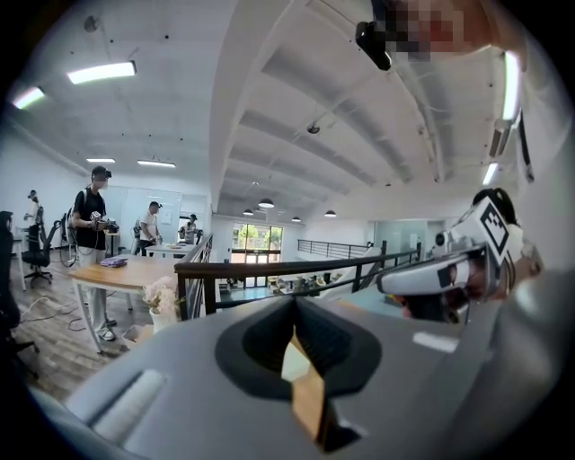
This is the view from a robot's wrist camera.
- Which of point (399, 223) and point (246, 273) is the camera farther from?
- point (399, 223)
- Compute the depth of point (226, 241) in camera coordinates.
- 24.0 ft
- i need the depth for point (417, 236)
- 17.6 ft
- Hey, which is nearer the camera, point (383, 119) or point (270, 245)?
- point (383, 119)
